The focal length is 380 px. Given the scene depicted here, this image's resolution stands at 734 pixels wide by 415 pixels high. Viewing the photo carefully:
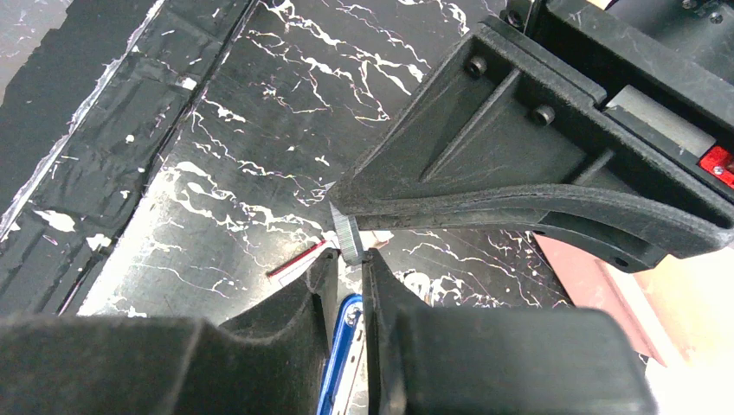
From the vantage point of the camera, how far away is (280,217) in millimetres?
379

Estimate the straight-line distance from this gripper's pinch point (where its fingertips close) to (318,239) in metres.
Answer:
0.247

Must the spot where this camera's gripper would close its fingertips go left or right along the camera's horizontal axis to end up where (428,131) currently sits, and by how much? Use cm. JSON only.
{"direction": "right", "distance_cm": 3.0}

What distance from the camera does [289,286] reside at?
0.100 m

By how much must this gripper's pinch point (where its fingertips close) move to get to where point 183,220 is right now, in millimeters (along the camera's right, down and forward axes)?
(-163, -9, 199)

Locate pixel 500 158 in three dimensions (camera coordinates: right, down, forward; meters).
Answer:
(0.046, -0.018, 0.130)

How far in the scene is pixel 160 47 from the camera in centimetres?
35.1

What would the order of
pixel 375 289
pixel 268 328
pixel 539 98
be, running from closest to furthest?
pixel 268 328, pixel 375 289, pixel 539 98

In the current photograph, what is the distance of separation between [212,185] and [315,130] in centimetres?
11.8

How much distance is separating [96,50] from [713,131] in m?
0.425

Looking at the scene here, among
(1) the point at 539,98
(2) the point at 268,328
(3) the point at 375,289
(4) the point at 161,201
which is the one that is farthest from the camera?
(4) the point at 161,201

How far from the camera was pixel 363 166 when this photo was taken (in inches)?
5.57

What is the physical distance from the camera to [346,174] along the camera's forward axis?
14.4cm

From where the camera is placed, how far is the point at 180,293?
343 mm

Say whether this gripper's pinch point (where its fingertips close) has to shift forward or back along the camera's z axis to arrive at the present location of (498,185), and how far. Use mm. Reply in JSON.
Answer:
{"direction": "back", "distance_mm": 20}

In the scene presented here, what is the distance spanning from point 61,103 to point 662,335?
2.057 ft

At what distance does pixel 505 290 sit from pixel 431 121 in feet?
1.278

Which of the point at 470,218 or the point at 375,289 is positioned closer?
the point at 375,289

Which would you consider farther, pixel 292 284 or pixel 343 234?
pixel 343 234

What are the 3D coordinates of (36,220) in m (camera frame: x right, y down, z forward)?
(-0.277, 0.007, 0.311)

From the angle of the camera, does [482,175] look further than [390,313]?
Yes

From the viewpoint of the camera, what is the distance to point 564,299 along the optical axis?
50.7 centimetres

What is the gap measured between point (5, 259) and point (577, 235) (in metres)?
0.408

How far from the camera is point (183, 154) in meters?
0.352

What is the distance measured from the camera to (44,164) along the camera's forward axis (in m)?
0.313

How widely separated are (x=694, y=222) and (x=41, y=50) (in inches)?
17.61

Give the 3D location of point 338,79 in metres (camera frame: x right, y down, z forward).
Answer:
(-0.033, -0.145, 0.411)
